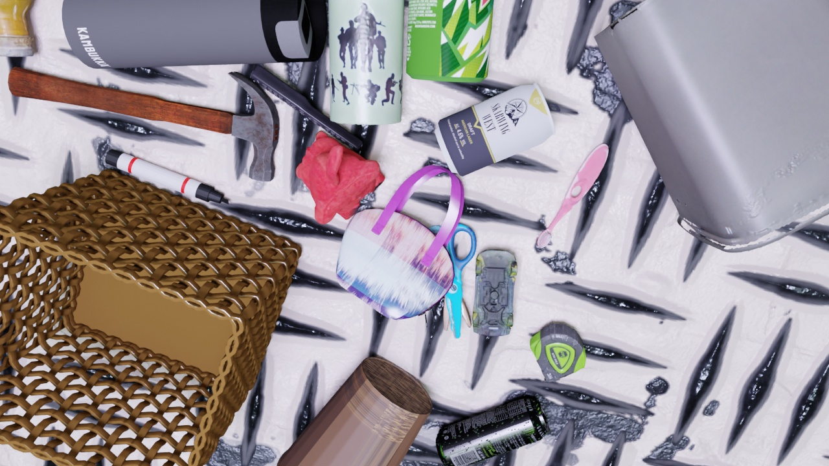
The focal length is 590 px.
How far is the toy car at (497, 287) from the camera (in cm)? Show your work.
Opposite edges: (497, 249), (491, 336)
Physical size across the line of sight: about 10.2 cm
Apparent size = sqrt((497 - 491)^2 + (336 - 249)^2) = 87 px
Depth = focal length * physical size / apparent size = 590 * 10.2 / 87 = 69.2 cm
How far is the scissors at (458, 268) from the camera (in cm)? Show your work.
Opposite edges: (435, 225), (459, 336)
Physical size across the line of sight: about 13.2 cm
Apparent size = sqrt((459 - 435)^2 + (336 - 225)^2) = 114 px
Depth = focal length * physical size / apparent size = 590 * 13.2 / 114 = 68.3 cm
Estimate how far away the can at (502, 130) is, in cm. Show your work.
Opposite edges: (441, 151), (548, 105)
Physical size across the line of sight: about 12.2 cm
Apparent size = sqrt((548 - 441)^2 + (151 - 105)^2) = 116 px
Depth = focal length * physical size / apparent size = 590 * 12.2 / 116 = 62.1 cm
